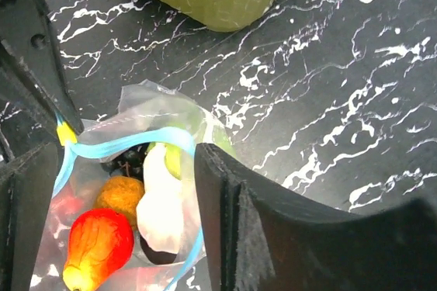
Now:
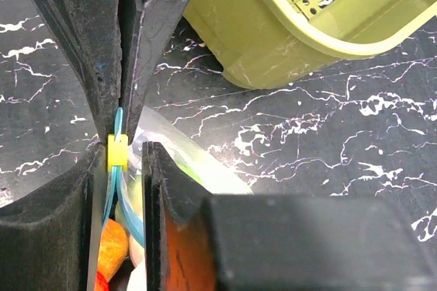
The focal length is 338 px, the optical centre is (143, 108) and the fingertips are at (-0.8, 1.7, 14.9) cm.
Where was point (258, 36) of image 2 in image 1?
out of view
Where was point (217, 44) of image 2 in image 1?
[185, 7]
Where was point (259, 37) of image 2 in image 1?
out of view
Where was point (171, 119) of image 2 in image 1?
[176, 86]
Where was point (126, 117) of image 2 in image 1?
[63, 116]
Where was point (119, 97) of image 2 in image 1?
[46, 111]
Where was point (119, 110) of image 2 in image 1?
[57, 116]
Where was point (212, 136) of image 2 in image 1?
[217, 86]
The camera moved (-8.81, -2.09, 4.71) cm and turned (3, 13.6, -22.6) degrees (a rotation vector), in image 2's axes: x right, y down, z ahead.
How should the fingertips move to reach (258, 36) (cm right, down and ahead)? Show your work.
Same point in image 1: out of view, so can't triangulate
Estimated depth ≈ 30.7 cm
Right of the camera ≈ 10.6 cm
Down from the camera ≈ -6.7 cm
Offset = (right, down, depth) − fingertips = (10.6, -6.7, 30.7) − (-0.8, 1.7, 14.9) = (11.4, -8.4, 15.8) cm
If I closed now, would that point be between the fingertips? no
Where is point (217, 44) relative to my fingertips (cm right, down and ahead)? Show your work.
Same point in image 1: (185, 7)
Lens distortion: small
With the camera's turn undone = (185, 7) rotated by (-3, -13.6, 22.6) degrees = (138, 35)
Disparity in x = 138 − 217 = -79 px
Pixels from centre = 138 − 143 = -5 px
Depth = (focal length × move right − pixels from centre × move ahead) / disparity = (338 × (-8.81) − (-5) × 4.71) / (-79) = (-2977.78 − (-23.55)) / (-79) = -2954.23 / (-79) = 37.4 cm
Right of the camera = (x − centre x) × depth / focal length = (217 − 143) × 37.4 / 338 = 8.2 cm
Down from the camera = (y − centre y) × depth / focal length = (44 − 108) × 37.4 / 338 = -7.1 cm
Offset = (right, down, depth) − fingertips = (8.2, -7.1, 37.4) − (-0.8, 1.7, 14.9) = (9.0, -8.8, 22.5) cm
If I closed now, would that point be between the fingertips? no
